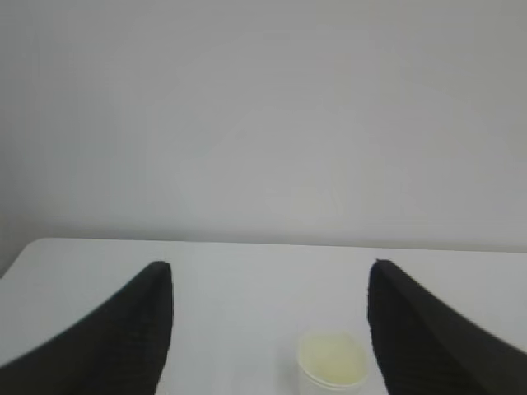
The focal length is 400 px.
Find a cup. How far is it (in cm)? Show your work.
Pixel: (332, 358)
Edges: (298, 363), (366, 363)
Size in pixels = 366 - 298 = 68 px
Physical size ≈ 7.5 cm
Distance from the camera = focal length * physical size / size in pixels = 400 * 7.5 / 68 = 44.1 cm
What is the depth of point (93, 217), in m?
0.724
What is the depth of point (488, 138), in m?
0.612
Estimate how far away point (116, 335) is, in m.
0.079
